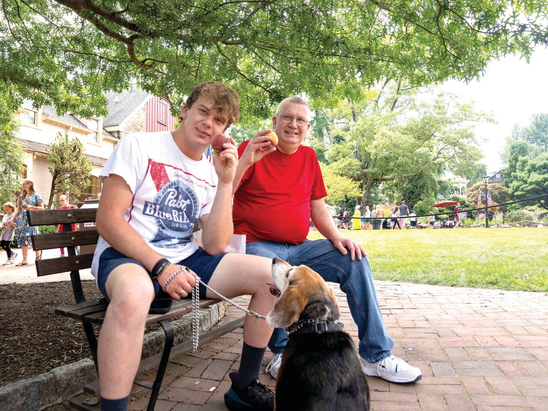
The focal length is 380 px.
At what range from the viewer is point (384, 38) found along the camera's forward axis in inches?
209

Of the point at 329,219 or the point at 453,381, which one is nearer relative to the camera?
the point at 453,381

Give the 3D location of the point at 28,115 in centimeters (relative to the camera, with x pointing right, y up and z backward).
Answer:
(-1360, 498, -2126)

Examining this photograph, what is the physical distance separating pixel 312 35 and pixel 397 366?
3.51 metres

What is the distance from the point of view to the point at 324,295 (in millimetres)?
2115

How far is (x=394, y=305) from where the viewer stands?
5210 millimetres

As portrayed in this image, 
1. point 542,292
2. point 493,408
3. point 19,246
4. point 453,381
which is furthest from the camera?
point 19,246

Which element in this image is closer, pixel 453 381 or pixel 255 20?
pixel 453 381

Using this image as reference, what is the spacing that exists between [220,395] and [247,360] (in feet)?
1.67

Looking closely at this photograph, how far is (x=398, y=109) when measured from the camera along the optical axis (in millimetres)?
33774

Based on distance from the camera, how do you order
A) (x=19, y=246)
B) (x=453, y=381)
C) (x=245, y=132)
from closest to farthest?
(x=453, y=381) < (x=19, y=246) < (x=245, y=132)

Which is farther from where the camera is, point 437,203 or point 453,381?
point 437,203

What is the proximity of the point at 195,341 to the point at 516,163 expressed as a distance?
203 ft

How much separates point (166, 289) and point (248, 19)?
321 centimetres

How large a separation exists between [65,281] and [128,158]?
492 cm

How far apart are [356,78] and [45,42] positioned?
5.09m

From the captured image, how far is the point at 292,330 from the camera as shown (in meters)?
2.05

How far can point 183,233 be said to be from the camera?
2637 mm

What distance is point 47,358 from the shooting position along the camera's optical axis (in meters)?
3.07

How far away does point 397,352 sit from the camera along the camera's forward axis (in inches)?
136

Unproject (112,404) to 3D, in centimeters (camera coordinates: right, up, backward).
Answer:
(-77, -94, -181)

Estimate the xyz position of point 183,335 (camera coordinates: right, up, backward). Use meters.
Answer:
(-0.91, -1.30, -3.78)

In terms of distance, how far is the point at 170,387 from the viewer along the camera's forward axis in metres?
2.89
